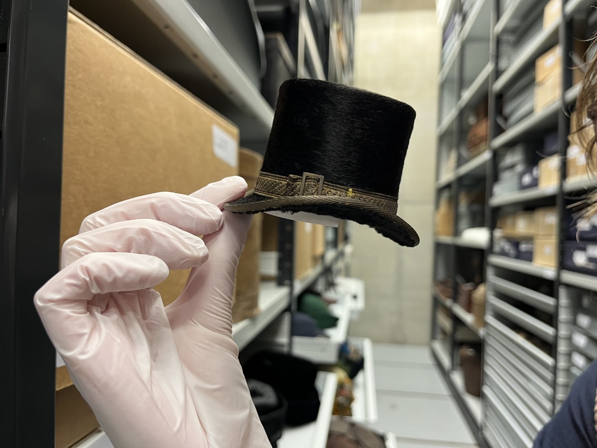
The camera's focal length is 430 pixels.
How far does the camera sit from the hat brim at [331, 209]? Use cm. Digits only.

23.7

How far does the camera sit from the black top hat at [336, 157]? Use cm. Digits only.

24.7

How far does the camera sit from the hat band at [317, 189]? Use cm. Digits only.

24.3

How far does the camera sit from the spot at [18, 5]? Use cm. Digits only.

21.9

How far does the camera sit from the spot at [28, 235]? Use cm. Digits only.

22.1

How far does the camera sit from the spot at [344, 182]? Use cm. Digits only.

24.6

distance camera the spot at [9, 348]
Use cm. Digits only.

21.4

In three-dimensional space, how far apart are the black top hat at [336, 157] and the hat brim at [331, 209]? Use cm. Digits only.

3.2

